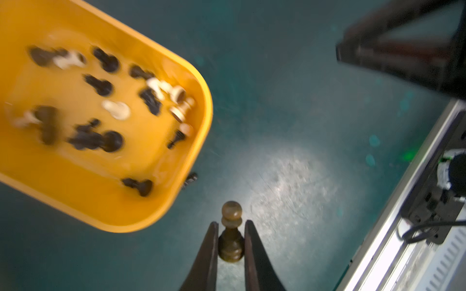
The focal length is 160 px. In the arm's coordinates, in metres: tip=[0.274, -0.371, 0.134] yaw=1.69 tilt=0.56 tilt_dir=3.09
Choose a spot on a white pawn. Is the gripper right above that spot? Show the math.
White pawn: pixel (118, 109)
Spot straight below the gripper: (231, 234)
Gap right in the image: about -0.126 m
Gap up in the image: about 0.096 m
Image right, in the arm's axes = (cos(yaw), sin(yaw)) = (cos(1.69), sin(1.69)) = (-0.119, 0.993)
Image up, in the arm's axes = (-sin(yaw), cos(yaw)) = (-0.993, -0.119)
Move = gap right * image right + gap up * image up = -0.126 * (-0.119, 0.993) + 0.096 * (-0.993, -0.119) = (-0.080, -0.137) m
Target = tip + move = (0.274, -0.371) + (-0.080, -0.137) = (0.194, -0.508) m
Distance to move = sqrt((-0.080)^2 + (-0.137)^2) = 0.159 m
Lined up (within 0.02 m)? 0.159 >= 0.02, so no
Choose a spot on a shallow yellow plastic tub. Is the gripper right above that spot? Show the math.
Shallow yellow plastic tub: pixel (70, 178)
Spot straight below the gripper: (231, 234)
Gap right in the image: about -0.162 m
Gap up in the image: about 0.020 m
Image right, in the arm's axes = (cos(yaw), sin(yaw)) = (cos(1.69), sin(1.69)) = (-0.119, 0.993)
Image up, in the arm's axes = (-sin(yaw), cos(yaw)) = (-0.993, -0.119)
Move = gap right * image right + gap up * image up = -0.162 * (-0.119, 0.993) + 0.020 * (-0.993, -0.119) = (-0.001, -0.163) m
Target = tip + move = (0.274, -0.371) + (-0.001, -0.163) = (0.273, -0.534) m
Distance to move = sqrt((-0.001)^2 + (-0.163)^2) = 0.163 m
Lined up (within 0.02 m)? 0.163 >= 0.02, so no
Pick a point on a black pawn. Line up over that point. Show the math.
Black pawn: pixel (110, 64)
Spot straight below the gripper: (231, 234)
Gap right in the image: about -0.138 m
Gap up in the image: about 0.149 m
Image right, in the arm's axes = (cos(yaw), sin(yaw)) = (cos(1.69), sin(1.69)) = (-0.119, 0.993)
Image up, in the arm's axes = (-sin(yaw), cos(yaw)) = (-0.993, -0.119)
Move = gap right * image right + gap up * image up = -0.138 * (-0.119, 0.993) + 0.149 * (-0.993, -0.119) = (-0.132, -0.155) m
Target = tip + move = (0.274, -0.371) + (-0.132, -0.155) = (0.142, -0.526) m
Distance to move = sqrt((-0.132)^2 + (-0.155)^2) = 0.204 m
Lined up before moving (within 0.02 m)? 0.204 >= 0.02, so no
